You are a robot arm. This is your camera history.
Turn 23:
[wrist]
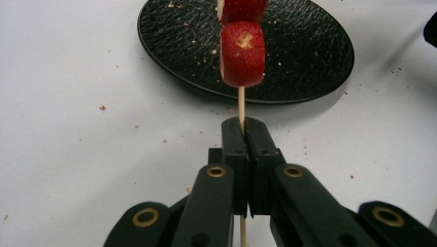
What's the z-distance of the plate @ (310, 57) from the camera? About 0.216 meters
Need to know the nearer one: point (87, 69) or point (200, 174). Point (200, 174)
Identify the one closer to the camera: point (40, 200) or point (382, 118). Point (40, 200)
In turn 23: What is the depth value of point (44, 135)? About 0.151 meters
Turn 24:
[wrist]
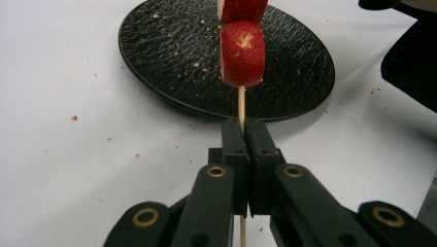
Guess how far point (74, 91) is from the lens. About 0.176 meters
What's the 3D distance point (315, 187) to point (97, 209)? About 0.120 meters
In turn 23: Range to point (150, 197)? About 0.134 meters
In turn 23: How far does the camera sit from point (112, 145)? About 0.152 meters
